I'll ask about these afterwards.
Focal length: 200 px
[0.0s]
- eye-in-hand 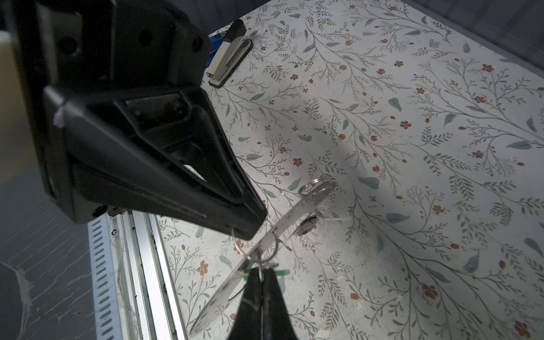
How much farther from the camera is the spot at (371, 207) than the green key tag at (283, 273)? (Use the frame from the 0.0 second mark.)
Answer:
about 47 mm
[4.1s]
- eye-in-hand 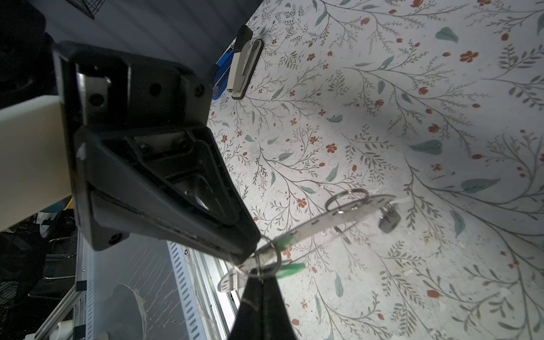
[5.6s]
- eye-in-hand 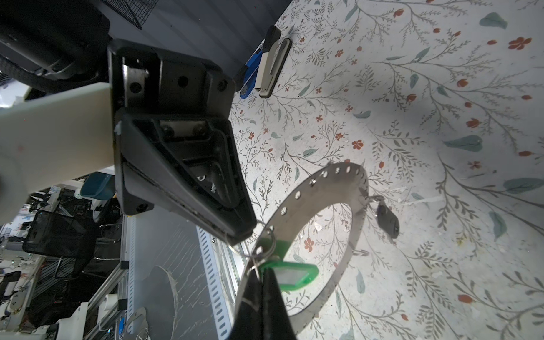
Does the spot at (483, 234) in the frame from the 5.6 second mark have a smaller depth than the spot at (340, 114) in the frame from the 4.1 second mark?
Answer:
yes
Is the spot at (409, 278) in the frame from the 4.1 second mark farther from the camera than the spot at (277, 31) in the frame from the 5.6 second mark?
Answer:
no
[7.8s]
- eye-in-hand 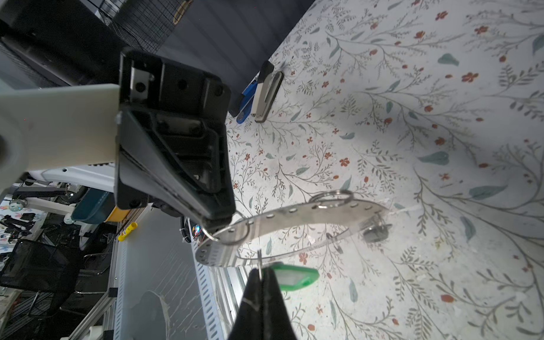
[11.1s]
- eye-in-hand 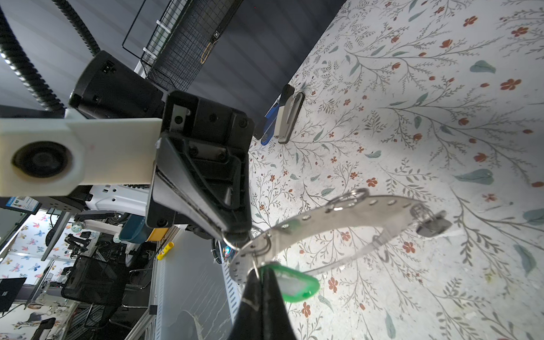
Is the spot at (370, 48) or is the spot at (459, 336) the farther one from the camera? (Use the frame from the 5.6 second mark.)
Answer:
the spot at (370, 48)
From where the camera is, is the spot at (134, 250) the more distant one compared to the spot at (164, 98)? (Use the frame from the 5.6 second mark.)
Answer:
yes
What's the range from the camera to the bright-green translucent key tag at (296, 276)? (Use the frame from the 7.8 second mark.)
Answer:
about 116 mm
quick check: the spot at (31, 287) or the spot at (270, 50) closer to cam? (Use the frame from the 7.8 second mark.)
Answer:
the spot at (270, 50)
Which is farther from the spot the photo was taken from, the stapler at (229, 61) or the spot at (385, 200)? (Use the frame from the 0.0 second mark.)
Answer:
the stapler at (229, 61)
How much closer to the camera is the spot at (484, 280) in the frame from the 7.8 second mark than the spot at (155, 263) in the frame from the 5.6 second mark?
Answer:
360 mm
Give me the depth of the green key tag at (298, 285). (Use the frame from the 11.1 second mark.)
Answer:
about 111 mm
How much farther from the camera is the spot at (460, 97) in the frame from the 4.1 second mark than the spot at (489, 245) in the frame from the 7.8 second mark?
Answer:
37 mm
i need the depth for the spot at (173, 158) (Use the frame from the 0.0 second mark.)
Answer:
about 78 mm
